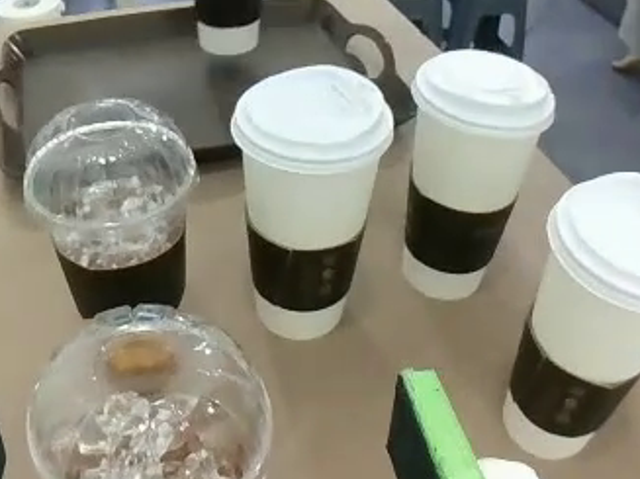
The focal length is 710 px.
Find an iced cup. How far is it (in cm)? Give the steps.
Position in the image: (108, 171)
Edge pixels: (37, 216), (186, 196)
Span in pixels = sqrt((186 - 37)**2 + (216 - 196)**2) = 150 px
Physical span ~ 7.6 cm
Depth = focal length * physical span / span in pixels = 710 * 7.6 / 150 = 36.0 cm
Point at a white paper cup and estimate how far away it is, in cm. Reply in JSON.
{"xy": [484, 106], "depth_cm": 39.5}
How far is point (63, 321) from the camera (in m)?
0.474
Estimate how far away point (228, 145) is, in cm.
60.3
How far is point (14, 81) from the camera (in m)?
0.715
